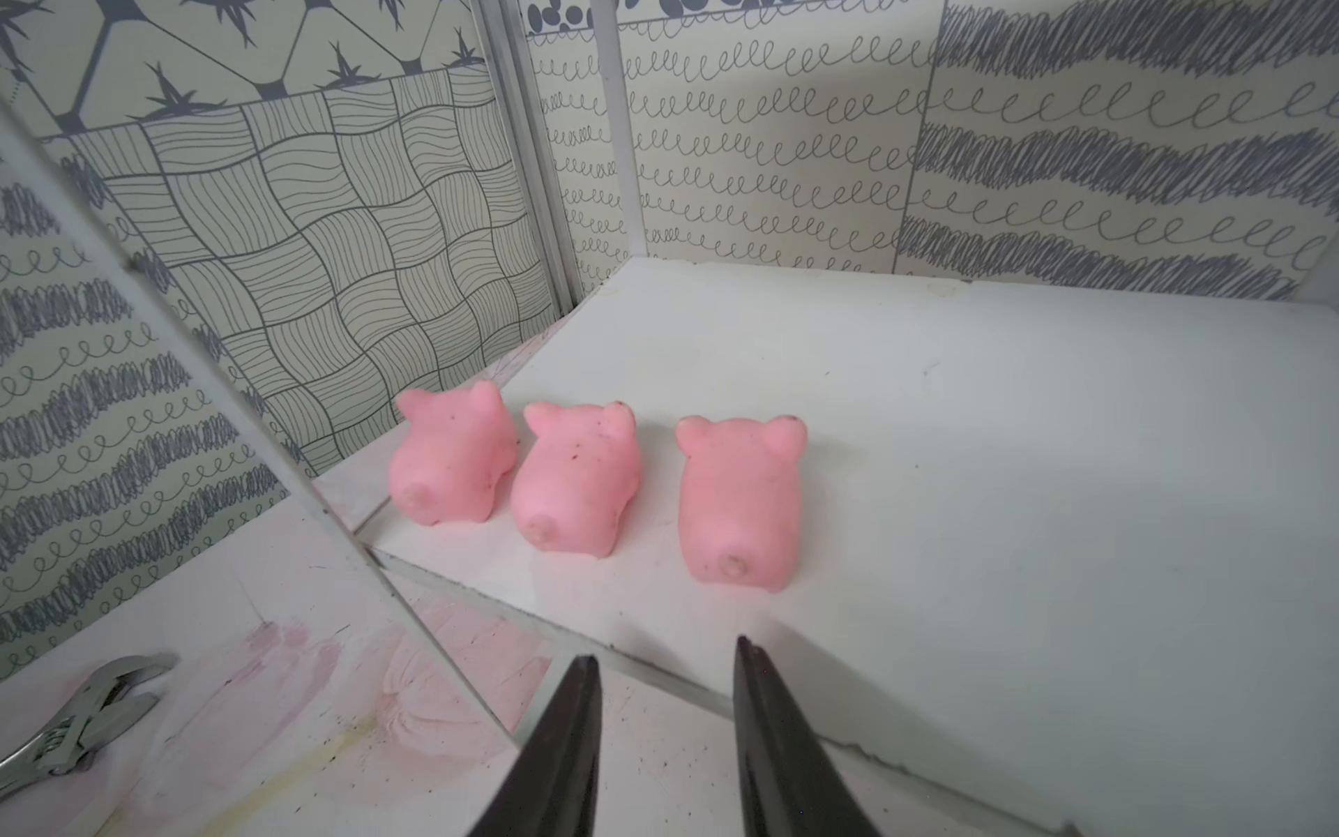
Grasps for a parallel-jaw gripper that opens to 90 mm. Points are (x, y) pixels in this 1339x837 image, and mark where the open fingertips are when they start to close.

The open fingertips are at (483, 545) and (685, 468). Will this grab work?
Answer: No

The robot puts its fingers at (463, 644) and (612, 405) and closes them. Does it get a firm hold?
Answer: Yes

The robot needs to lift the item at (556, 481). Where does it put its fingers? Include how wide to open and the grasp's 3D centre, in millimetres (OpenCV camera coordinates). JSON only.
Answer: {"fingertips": [[561, 661], [642, 412]], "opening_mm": 78, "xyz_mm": [-14, 25, 129]}

